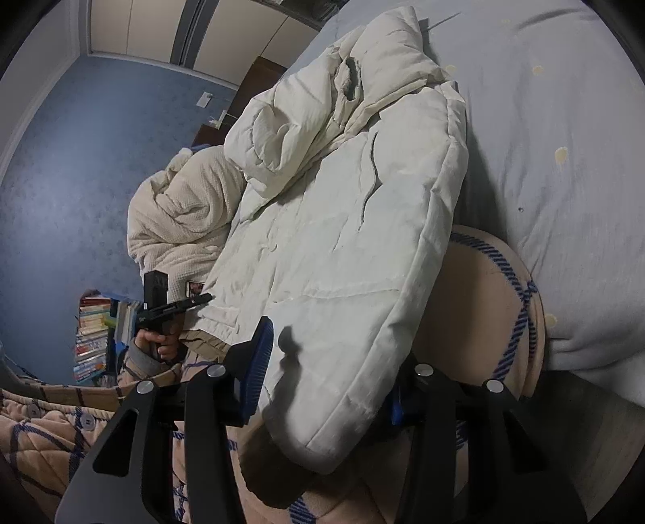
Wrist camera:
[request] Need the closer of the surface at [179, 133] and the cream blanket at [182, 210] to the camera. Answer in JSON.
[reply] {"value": "cream blanket at [182, 210]"}
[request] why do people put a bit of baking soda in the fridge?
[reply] It helps absorb and neutralize odors.
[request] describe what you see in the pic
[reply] A wide-angle wrist view shows black jaws with blue parts near a folded off-white blanket, with a hand holding another black device, a stack of books and a blue wall behind.
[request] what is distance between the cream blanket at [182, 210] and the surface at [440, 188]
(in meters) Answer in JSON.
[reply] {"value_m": 1.070}
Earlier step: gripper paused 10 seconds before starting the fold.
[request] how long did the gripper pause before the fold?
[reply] It paused for 10 seconds.
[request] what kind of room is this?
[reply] It looks like a bedroom with a blue wall.
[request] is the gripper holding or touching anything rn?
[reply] The jaws are open around the end of a folded, off-white padded blanket, but it's not clear whether they touch it.
